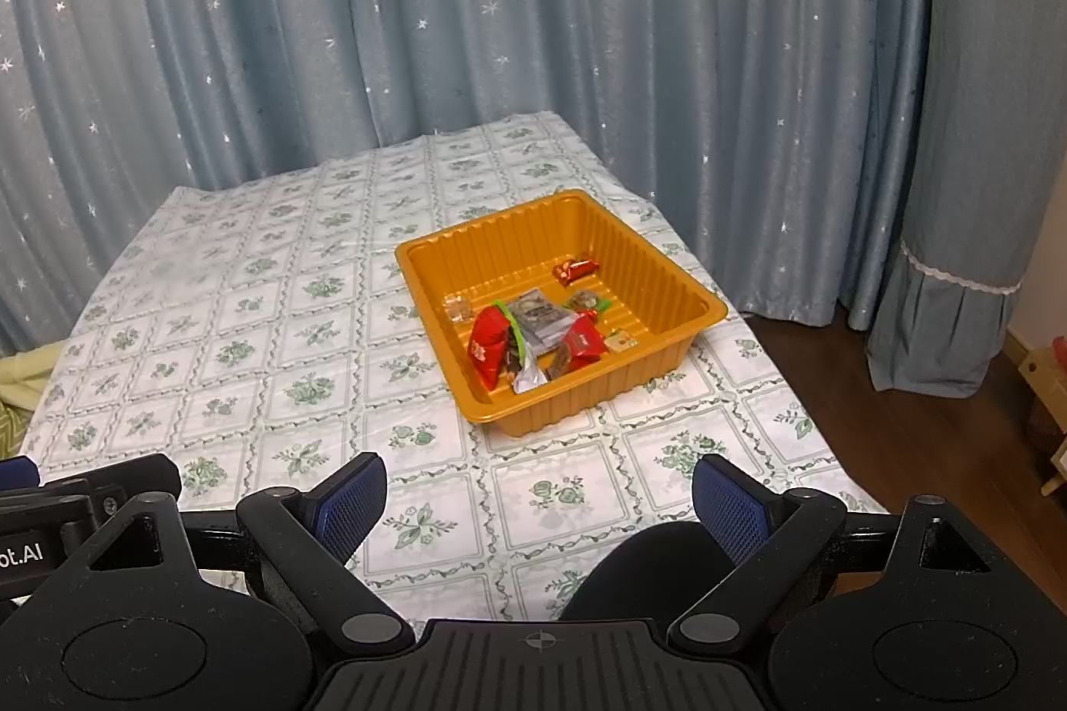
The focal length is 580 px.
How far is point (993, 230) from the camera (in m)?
1.003
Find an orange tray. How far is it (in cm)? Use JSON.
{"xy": [500, 254], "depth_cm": 61.8}
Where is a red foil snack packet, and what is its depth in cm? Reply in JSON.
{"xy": [573, 268], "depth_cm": 59.5}
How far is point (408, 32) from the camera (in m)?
0.967
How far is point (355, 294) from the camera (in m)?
0.638
